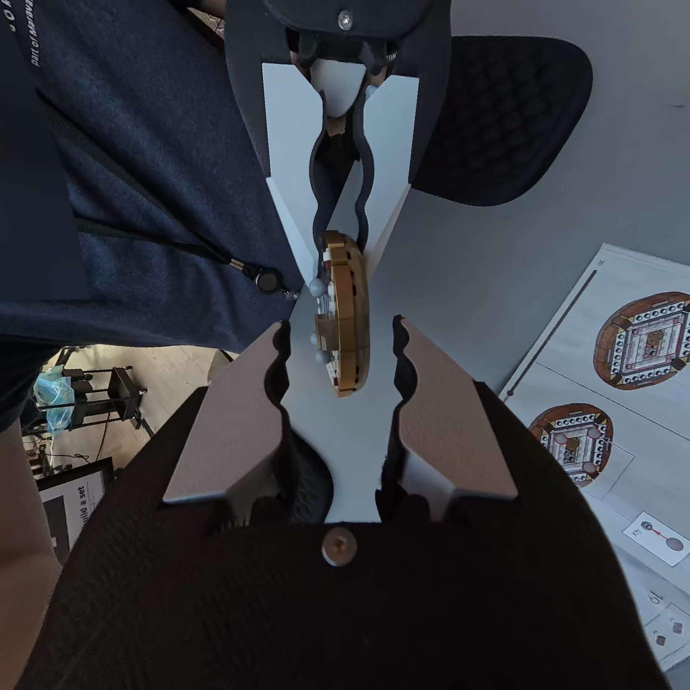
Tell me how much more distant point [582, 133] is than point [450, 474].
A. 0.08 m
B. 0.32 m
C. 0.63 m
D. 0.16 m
D
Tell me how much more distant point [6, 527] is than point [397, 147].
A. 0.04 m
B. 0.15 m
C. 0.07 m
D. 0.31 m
C
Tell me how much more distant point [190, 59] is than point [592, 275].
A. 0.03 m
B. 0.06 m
A
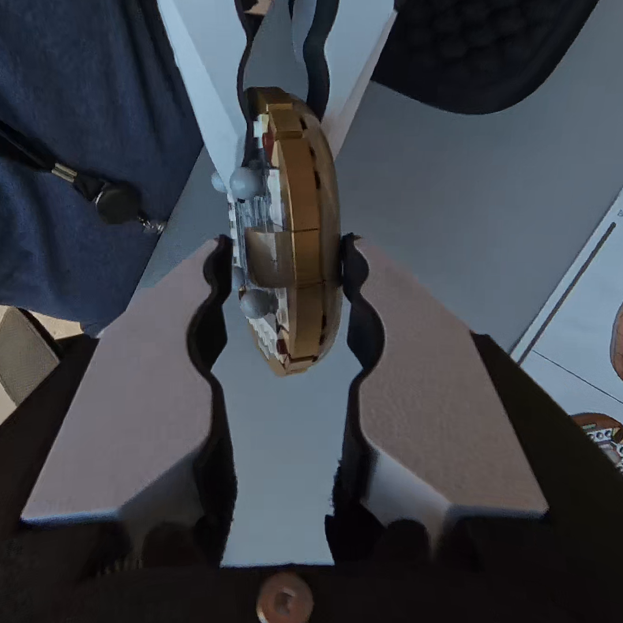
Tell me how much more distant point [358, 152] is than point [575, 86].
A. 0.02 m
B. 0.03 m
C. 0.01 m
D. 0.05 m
D
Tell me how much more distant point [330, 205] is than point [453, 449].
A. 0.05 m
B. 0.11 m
A
